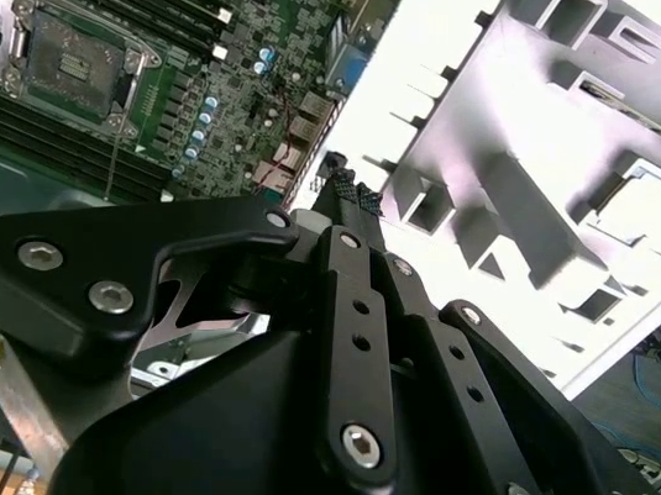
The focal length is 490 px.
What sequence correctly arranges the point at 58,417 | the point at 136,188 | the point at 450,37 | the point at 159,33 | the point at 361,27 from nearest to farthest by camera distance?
1. the point at 58,417
2. the point at 361,27
3. the point at 159,33
4. the point at 450,37
5. the point at 136,188

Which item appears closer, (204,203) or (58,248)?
(58,248)

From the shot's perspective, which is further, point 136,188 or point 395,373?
point 136,188

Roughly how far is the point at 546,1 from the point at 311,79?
0.145 metres

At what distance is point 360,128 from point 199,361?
0.151 metres

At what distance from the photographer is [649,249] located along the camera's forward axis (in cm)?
42.4

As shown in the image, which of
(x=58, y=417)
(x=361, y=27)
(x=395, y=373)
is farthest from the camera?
(x=361, y=27)

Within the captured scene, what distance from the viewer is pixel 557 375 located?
507 mm

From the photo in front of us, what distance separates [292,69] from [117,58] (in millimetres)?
115

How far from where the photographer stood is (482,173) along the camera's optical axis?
37.9 cm

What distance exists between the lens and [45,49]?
307mm

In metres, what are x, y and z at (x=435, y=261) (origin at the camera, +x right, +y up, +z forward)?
(0.090, -0.012, 0.428)

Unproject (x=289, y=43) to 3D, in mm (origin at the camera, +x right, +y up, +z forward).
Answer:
(-26, 131, 311)

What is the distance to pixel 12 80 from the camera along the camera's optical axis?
315 millimetres

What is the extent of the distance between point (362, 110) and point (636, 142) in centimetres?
27.9

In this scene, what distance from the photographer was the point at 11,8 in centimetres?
28.7

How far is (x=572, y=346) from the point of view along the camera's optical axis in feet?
1.596

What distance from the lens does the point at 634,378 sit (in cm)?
169.5

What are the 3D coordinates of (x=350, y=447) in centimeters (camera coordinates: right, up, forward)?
(0.2, -2.5, 6.3)

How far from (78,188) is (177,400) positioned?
351 millimetres

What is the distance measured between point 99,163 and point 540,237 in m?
0.303

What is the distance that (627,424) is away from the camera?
1.830 metres

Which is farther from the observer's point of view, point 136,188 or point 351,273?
point 136,188
